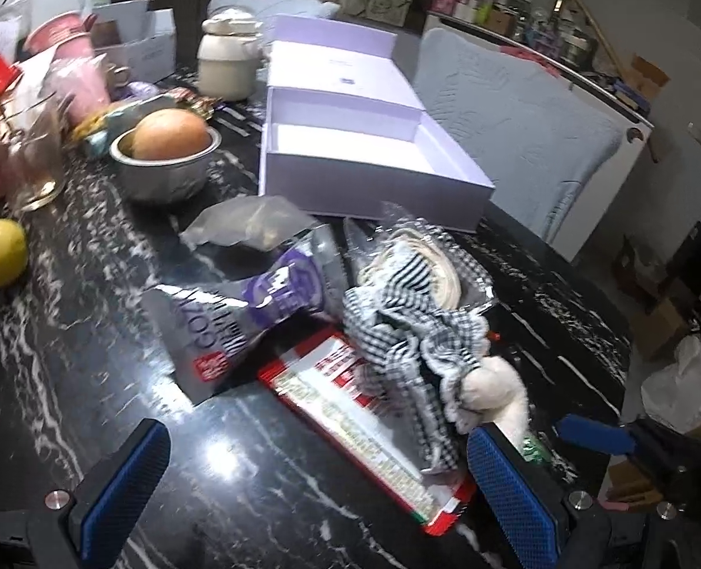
the surface at (x=90, y=500)/the surface at (x=503, y=492) farther from lens	surface at (x=503, y=492)
the surface at (x=36, y=494) or the surface at (x=596, y=390) in front	surface at (x=36, y=494)
camera-to-surface at (x=146, y=210) distance (metres)	0.280
the surface at (x=73, y=438) depth (metres)	0.138
the surface at (x=19, y=385) depth value (metres)	0.143
distance the surface at (x=596, y=390) to the surface at (x=90, y=500) (metres)	0.346
